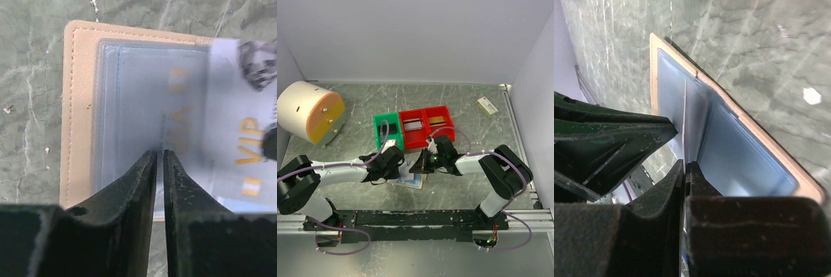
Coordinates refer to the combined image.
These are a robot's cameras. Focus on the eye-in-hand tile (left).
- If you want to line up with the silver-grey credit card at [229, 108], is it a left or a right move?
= right
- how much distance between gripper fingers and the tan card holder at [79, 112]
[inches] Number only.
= 2.0
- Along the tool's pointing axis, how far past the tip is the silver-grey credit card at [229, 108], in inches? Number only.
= 0.8
